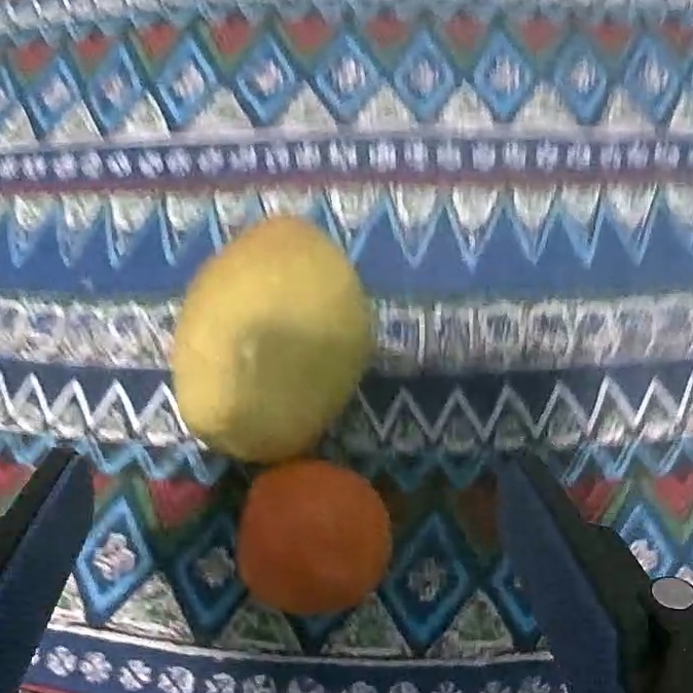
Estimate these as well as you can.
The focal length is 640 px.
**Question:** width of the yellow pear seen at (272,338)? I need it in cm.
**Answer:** 5.9 cm

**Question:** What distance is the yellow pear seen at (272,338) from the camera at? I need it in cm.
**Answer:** 17.7 cm

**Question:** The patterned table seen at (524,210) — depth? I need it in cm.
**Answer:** 24.2 cm

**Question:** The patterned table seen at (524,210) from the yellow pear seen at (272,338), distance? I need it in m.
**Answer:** 0.127 m

